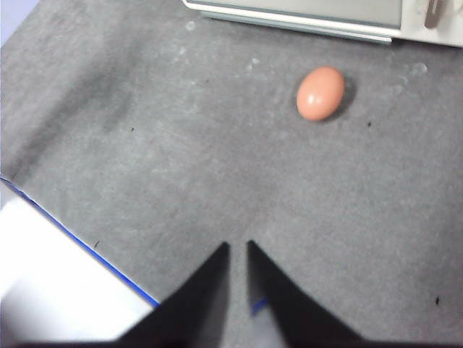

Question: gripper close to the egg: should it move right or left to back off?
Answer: left

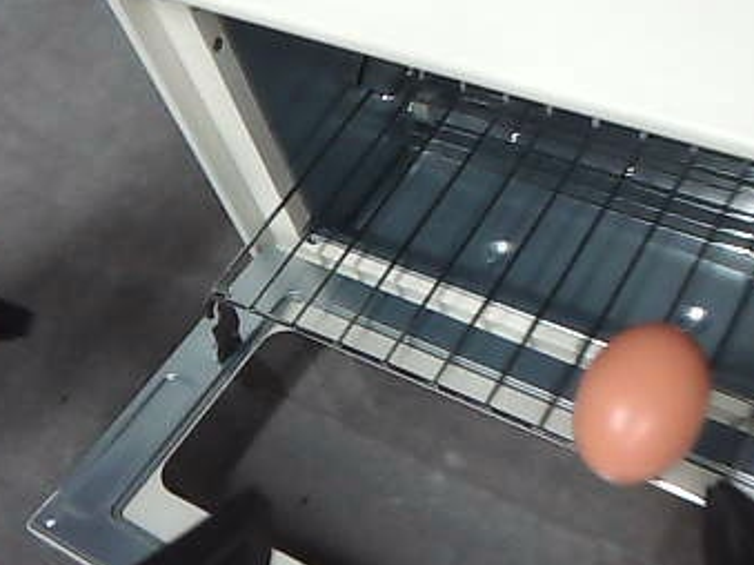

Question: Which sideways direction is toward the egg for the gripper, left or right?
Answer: right

